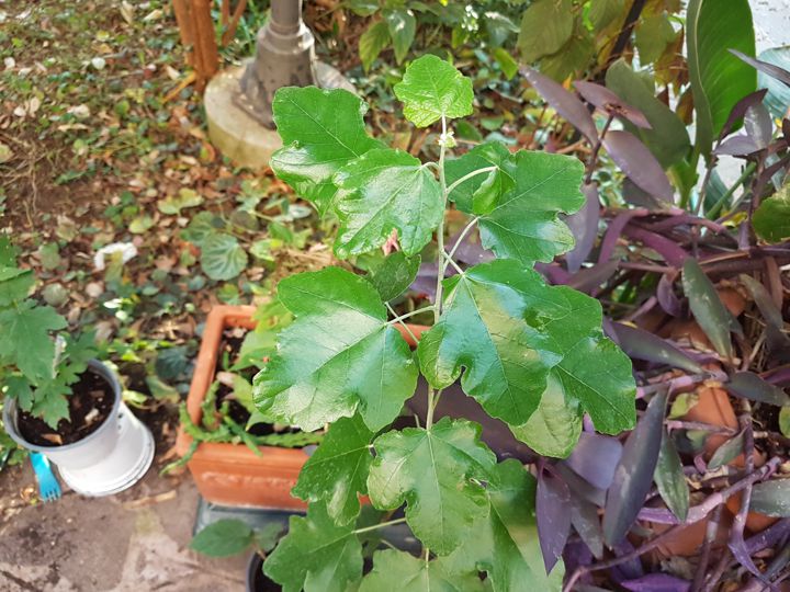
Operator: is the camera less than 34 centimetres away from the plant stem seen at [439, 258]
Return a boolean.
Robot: false
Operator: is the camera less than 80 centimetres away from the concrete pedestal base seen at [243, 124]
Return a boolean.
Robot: false
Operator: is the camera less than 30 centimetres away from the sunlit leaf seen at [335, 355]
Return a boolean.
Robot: false
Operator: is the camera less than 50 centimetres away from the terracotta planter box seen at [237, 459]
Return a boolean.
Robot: false
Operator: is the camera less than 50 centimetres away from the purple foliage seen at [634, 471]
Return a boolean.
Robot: false
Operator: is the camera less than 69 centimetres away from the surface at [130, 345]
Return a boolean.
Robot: false
